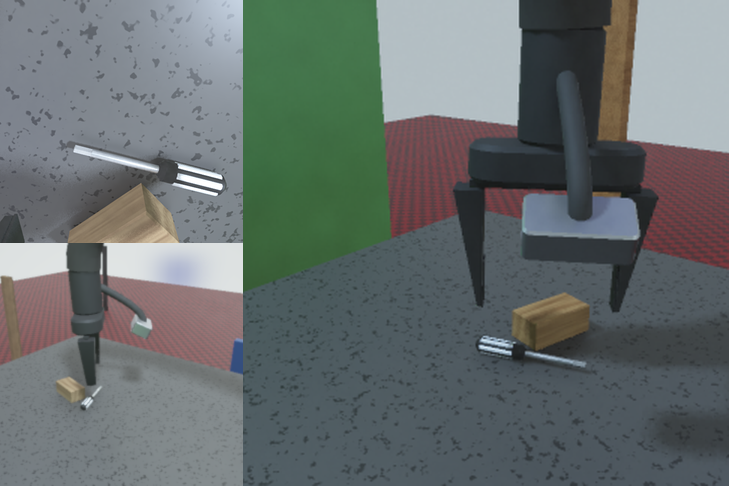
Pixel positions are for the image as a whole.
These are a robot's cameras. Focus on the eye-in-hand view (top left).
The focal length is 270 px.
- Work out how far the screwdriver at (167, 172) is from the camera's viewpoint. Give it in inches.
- 5.9 in, roughly.
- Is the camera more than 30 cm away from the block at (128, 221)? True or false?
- false
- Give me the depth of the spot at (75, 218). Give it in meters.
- It's 0.178 m away.
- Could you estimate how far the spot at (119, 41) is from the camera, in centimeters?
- It's 13.2 cm away.
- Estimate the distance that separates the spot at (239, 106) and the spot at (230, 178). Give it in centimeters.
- Looks like 4.9 cm.
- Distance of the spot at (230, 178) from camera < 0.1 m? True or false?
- false
